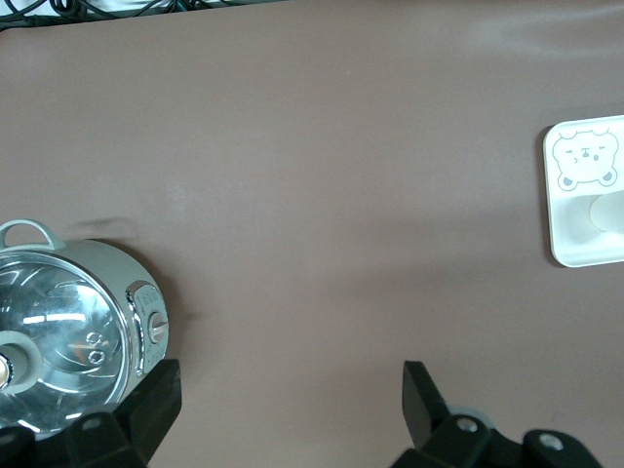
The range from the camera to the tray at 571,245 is 581 mm.
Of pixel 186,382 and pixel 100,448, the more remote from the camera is pixel 186,382.
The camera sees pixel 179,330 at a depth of 579 mm.
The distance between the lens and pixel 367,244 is 577 mm.
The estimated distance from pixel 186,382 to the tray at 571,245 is 634 mm.
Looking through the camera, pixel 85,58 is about 553 mm away.
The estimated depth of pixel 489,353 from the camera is 590 mm.
